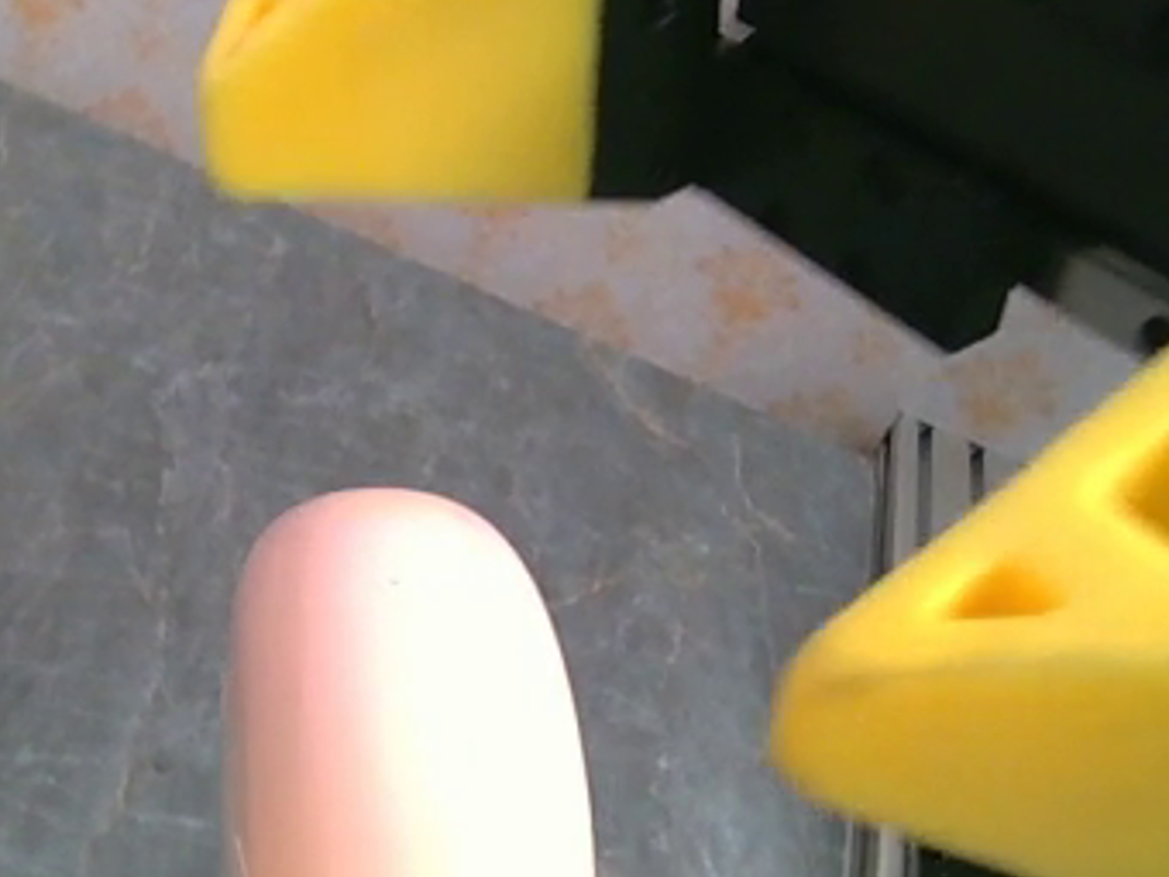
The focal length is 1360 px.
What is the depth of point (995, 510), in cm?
8.8
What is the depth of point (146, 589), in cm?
48.1
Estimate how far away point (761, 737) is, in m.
0.513
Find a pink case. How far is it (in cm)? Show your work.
Pixel: (407, 806)
Edge pixels: (232, 872), (589, 856)
Apparent size = √((589 − 232)² + (872 − 856)²) = 357 px
Actual size ≈ 2.0 cm
Distance = focal length × actual size / apparent size = 1360 × 2.0 / 357 = 7.6 cm
